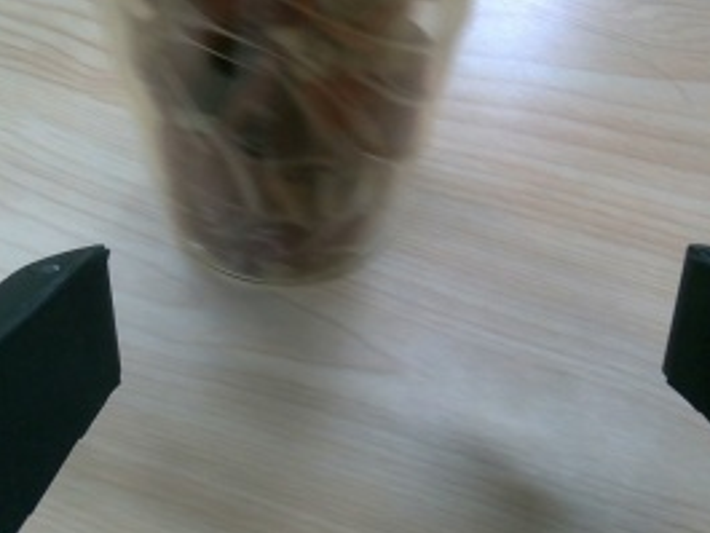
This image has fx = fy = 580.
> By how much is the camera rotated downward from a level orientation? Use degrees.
63
